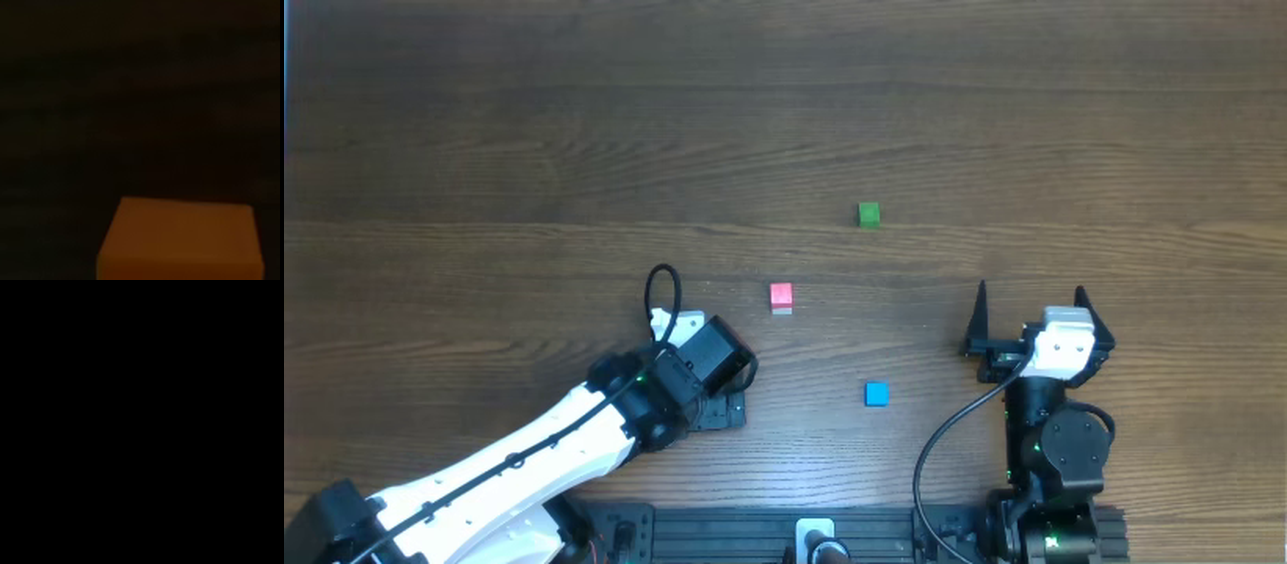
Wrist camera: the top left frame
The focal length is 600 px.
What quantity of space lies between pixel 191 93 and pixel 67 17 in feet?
0.086

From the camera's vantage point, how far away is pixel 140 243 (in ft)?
0.325

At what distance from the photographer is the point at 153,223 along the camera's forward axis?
10.7 cm

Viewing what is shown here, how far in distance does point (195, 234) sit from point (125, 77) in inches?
1.27

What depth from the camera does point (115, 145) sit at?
117mm

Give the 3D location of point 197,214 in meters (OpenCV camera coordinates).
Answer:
(0.011, 0.014, 0.112)

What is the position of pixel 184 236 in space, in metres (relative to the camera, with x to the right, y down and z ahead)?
(0.008, 0.016, 0.102)

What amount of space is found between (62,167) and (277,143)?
4.1cm

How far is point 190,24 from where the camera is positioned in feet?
0.361

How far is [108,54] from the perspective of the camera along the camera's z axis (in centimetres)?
11.3

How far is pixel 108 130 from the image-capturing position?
117 millimetres

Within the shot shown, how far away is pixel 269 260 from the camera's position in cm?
11.9

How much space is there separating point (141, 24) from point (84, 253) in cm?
4.6

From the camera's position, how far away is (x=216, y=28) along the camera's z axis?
0.110 metres

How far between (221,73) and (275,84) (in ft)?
0.034

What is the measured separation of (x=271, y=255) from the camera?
0.119 m

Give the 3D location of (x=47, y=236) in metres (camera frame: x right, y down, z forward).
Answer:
(-0.017, 0.019, 0.123)
